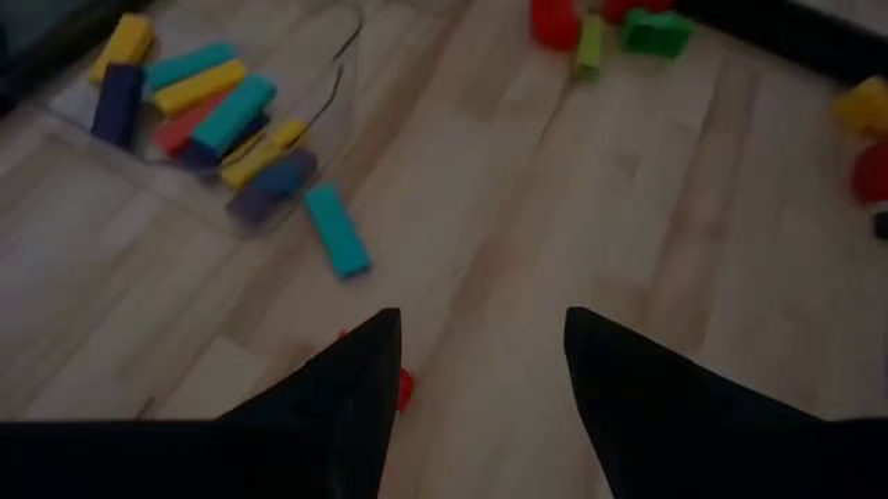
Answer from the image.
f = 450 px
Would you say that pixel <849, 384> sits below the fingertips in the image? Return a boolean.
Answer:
true
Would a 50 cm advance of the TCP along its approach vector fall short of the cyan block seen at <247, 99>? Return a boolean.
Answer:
false
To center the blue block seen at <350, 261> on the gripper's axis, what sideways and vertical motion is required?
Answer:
left 8.1 cm, down 6.0 cm
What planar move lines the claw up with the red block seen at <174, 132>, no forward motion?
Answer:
left 22.1 cm, up 2.6 cm
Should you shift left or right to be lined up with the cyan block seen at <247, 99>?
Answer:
left
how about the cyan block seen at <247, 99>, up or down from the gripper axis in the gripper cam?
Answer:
up
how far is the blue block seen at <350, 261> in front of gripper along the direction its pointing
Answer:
20.6 cm
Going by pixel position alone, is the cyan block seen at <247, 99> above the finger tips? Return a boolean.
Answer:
true
